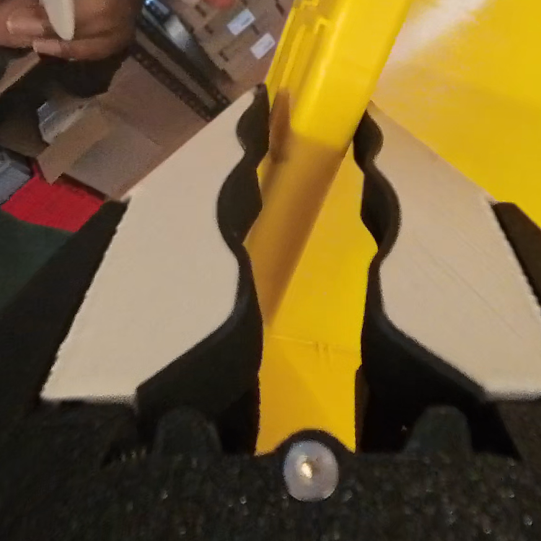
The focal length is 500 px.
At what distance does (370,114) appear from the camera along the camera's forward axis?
11.6cm

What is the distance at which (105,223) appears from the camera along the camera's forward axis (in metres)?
0.093

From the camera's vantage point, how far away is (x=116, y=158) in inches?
62.31

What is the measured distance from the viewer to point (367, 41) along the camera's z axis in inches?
4.13

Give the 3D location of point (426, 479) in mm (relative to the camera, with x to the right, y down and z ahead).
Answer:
(16, 20, 57)

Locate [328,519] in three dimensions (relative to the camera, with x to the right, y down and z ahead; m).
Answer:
(0.006, 0.024, 0.057)

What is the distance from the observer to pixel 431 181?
3.79 inches

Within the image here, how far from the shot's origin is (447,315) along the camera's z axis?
74 millimetres

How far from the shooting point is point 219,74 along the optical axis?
1586mm

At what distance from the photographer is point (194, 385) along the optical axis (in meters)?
0.073

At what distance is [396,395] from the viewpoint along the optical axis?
7.8 cm

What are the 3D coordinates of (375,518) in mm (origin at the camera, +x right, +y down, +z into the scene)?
(11, 23, 55)
